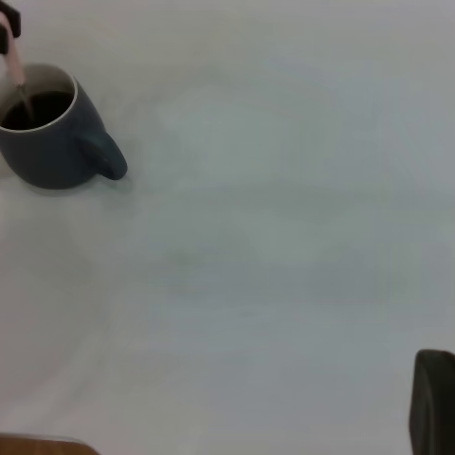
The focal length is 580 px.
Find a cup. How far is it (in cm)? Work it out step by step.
Position in the image: (57, 155)
Edges: (6, 160), (94, 108)
Size in pixels = sqrt((94 - 6)^2 + (160 - 108)^2) = 102 px
True size: about 9.5 cm
Depth = focal length * true size / size in pixels = 580 * 9.5 / 102 = 54.0 cm
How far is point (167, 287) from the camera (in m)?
0.52
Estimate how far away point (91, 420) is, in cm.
45.7
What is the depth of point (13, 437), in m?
0.45
